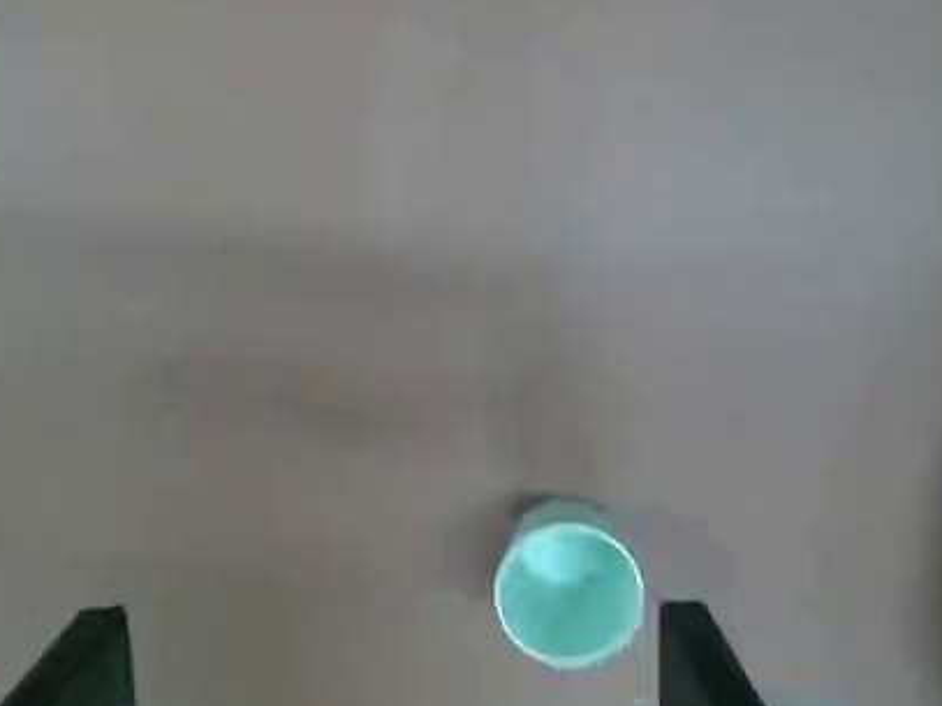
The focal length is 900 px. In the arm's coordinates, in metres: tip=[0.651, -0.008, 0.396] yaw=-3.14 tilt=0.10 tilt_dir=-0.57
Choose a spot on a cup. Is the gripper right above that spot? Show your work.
Cup: at (570, 589)
Spot straight below the gripper: (494, 344)
Error right in the image ≈ 0.046 m
Error up in the image ≈ -0.145 m
Image right, in the arm's axes = (cos(yaw), sin(yaw)) = (cos(-3.14), sin(-3.14)) = (-1.000, -0.002)
Image up, in the arm's axes = (-sin(yaw), cos(yaw)) = (0.002, -1.000)
Move = error right × image right + error up × image up = 0.046 × (-1.000, -0.002) + (-0.145) × (0.002, -1.000) = (-0.046, 0.145) m
Goal = tip + move = (0.651, -0.008) + (-0.046, 0.145) = (0.605, 0.137) m
Length of the move = √((-0.046)² + 0.145²) = 0.152 m
Lined up (within 0.02 m)? 0.152 ≥ 0.02, so no
